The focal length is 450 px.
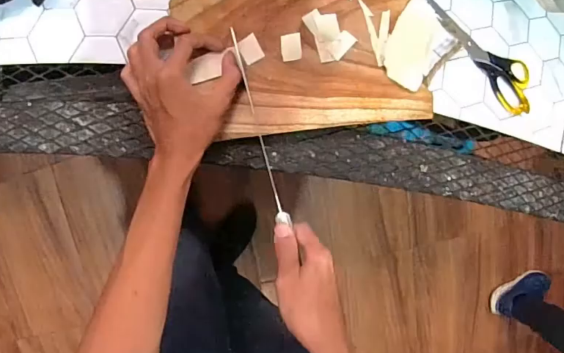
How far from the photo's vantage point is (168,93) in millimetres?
408

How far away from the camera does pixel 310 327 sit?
366 mm

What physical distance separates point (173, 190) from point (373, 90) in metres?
0.233

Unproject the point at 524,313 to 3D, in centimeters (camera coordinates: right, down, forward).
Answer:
(93.5, 45.9, 147.3)

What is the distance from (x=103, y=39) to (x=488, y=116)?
0.454m

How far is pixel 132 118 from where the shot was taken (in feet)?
1.512

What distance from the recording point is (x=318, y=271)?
0.398m

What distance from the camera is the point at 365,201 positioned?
4.342ft

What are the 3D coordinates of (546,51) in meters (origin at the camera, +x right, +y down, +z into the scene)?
(0.360, -0.190, 0.524)

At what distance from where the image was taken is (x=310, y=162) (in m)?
0.503

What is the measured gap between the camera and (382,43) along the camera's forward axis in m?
0.460

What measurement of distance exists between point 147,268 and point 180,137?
13.1 centimetres

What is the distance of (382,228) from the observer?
135.3 cm

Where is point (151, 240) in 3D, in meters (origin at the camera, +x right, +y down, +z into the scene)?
(-0.107, 0.051, 0.357)

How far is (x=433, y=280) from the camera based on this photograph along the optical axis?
142.4cm
